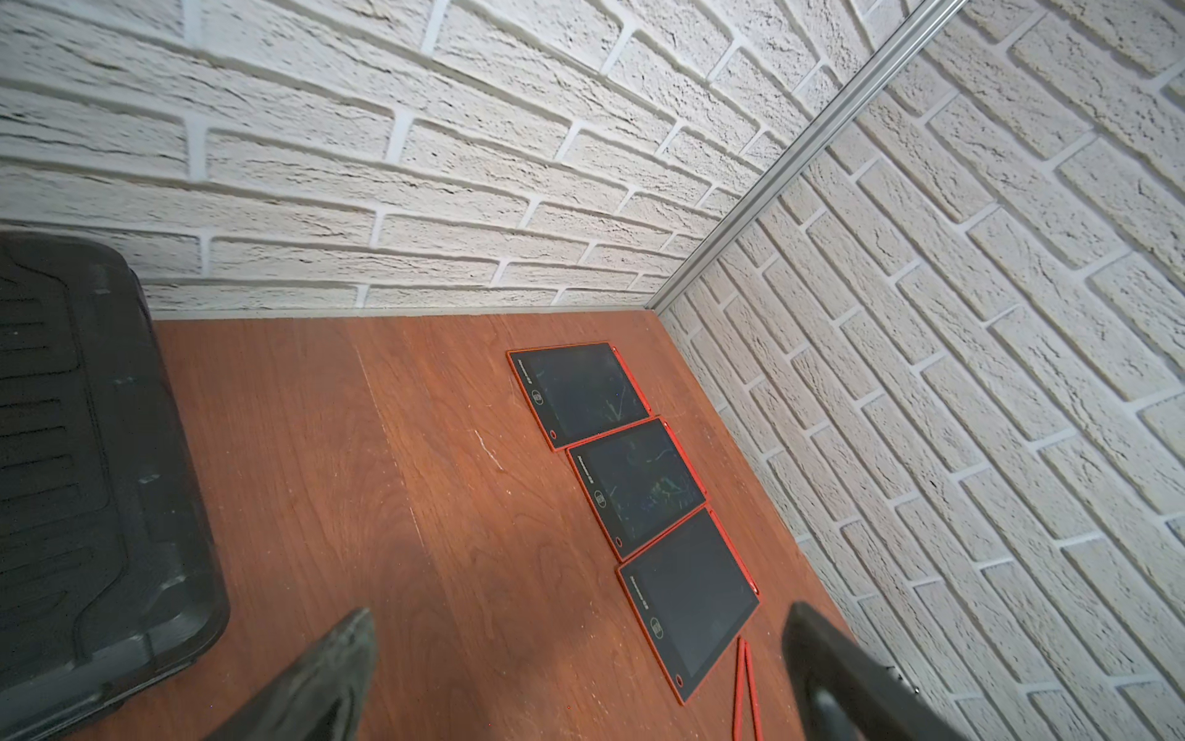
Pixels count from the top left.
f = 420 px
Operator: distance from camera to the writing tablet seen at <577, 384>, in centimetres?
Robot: 59.5 centimetres
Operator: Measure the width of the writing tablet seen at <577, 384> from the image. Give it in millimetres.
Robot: 136 millimetres
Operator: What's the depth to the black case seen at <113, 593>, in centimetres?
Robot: 21.0 centimetres
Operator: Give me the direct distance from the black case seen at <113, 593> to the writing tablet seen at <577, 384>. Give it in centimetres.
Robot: 45.9 centimetres
